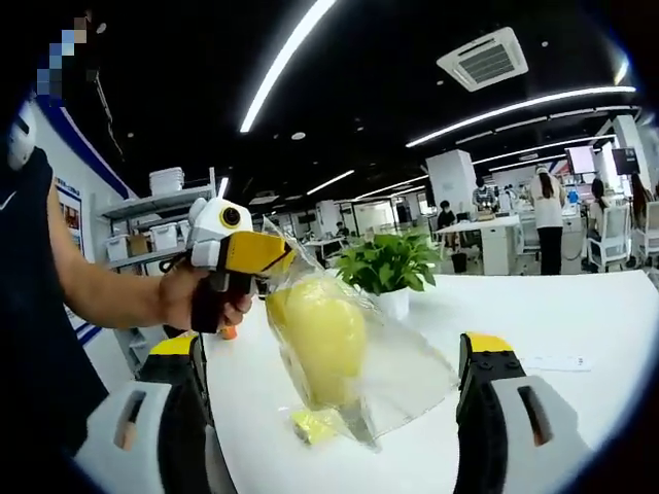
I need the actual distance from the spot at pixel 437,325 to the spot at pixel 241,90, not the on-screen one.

About 268.1 cm

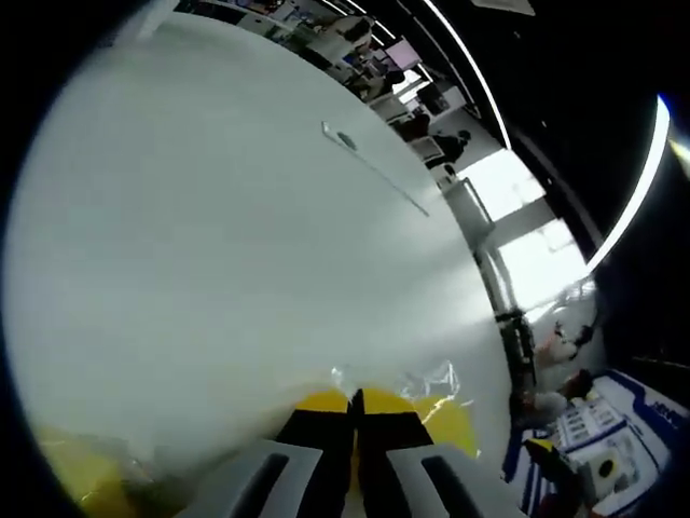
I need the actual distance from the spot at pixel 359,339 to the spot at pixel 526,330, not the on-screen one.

About 86.0 cm

